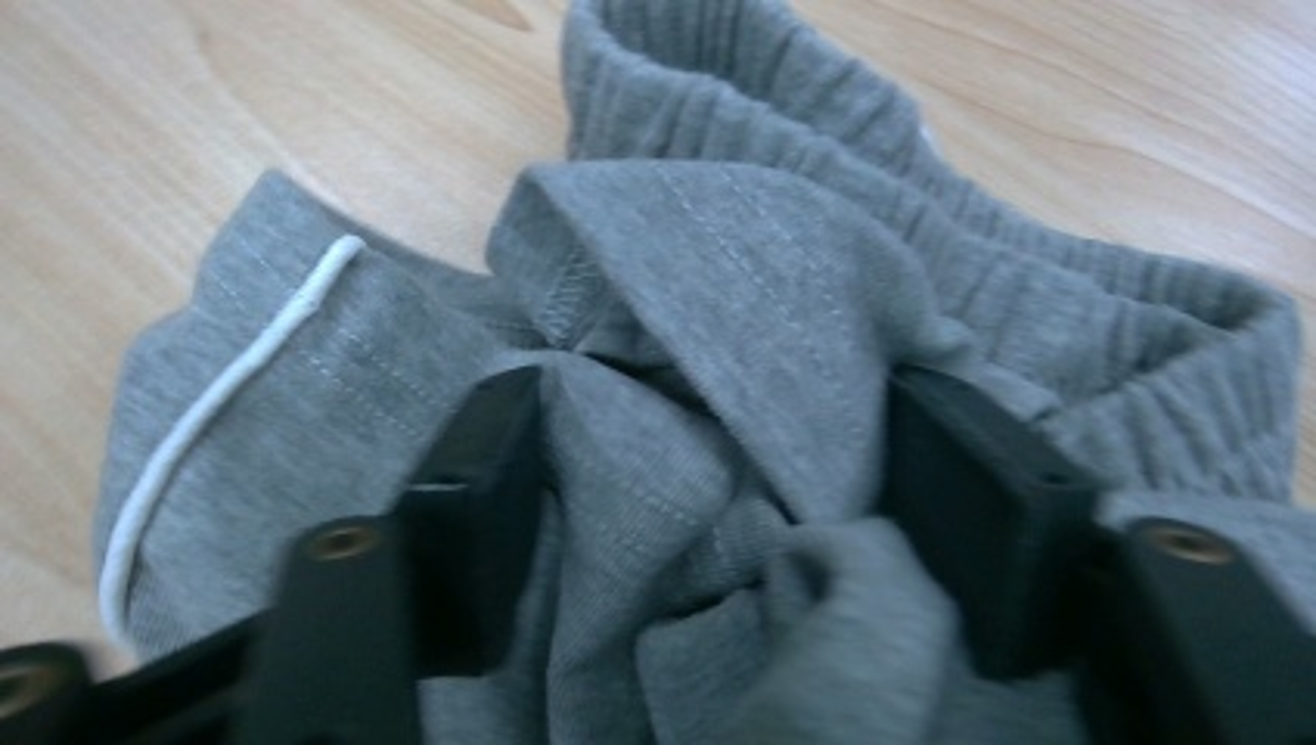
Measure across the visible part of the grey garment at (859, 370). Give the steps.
True span: about 16.0 cm
Endpoints: (125, 370), (1295, 370)
Span in the image = 1295 - 125 = 1170 px
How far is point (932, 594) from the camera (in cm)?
7.8
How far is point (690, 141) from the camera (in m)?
0.101
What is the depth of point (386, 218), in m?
0.145
